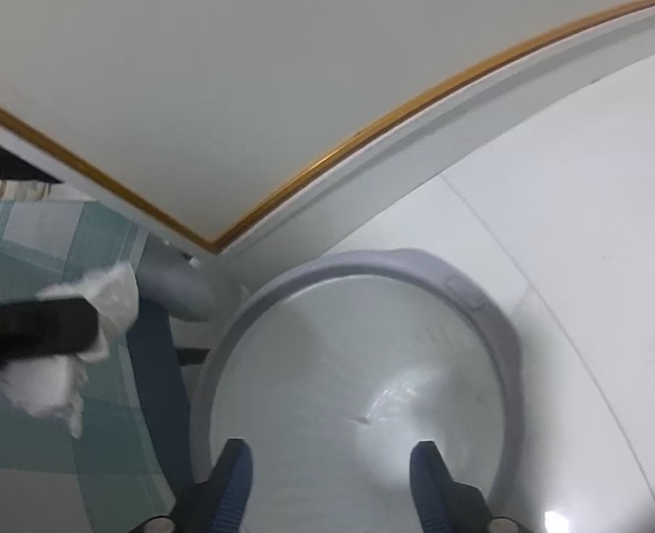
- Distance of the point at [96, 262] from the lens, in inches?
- Roughly 14.4 in.
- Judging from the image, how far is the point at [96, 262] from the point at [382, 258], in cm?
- Roughly 30.3 cm.
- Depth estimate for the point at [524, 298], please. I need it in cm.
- Roughly 39.6 cm.
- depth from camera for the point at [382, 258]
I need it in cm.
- Roughly 23.1 cm.
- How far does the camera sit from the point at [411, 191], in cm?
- Roughly 52.5 cm.
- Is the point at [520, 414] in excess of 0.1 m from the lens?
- Yes.
